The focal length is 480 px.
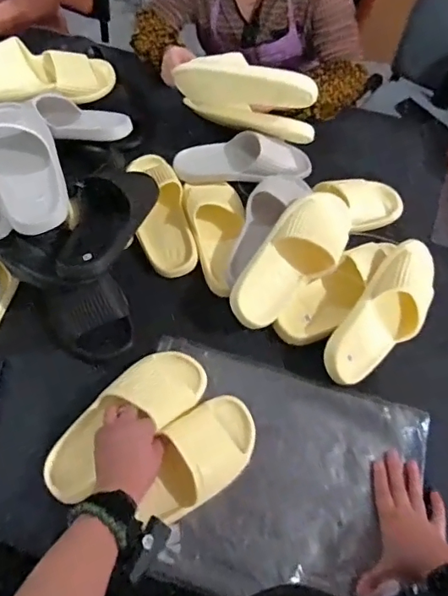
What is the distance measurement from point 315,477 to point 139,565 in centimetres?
28.0

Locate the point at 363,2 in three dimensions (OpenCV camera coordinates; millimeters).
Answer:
(402, -856, 1361)

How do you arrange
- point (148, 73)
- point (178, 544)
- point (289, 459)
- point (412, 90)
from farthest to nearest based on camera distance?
point (412, 90) → point (148, 73) → point (289, 459) → point (178, 544)

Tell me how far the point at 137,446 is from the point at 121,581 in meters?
0.141

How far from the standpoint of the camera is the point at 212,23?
1.082 metres

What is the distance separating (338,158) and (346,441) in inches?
21.49

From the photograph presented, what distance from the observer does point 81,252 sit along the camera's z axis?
2.314 feet

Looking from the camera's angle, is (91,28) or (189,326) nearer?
(189,326)

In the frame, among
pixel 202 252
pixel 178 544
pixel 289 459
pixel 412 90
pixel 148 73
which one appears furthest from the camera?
pixel 412 90

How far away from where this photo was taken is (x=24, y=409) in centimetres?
70.8

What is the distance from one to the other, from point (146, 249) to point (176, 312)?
129 mm

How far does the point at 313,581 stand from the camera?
64.3 cm

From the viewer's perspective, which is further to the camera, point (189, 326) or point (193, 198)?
point (193, 198)

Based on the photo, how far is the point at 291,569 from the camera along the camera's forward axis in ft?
2.118

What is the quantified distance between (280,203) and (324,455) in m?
0.389

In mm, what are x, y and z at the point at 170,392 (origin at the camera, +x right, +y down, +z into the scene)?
(-76, 131, 685)

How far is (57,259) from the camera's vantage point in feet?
2.285

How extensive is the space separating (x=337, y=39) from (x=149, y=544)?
0.985 m

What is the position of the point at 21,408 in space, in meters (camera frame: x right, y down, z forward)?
(-0.296, 0.160, 0.708)

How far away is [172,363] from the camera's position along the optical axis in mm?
725

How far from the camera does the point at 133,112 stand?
0.968 metres

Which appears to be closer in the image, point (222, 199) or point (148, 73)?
point (222, 199)

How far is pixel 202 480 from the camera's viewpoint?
0.628 meters
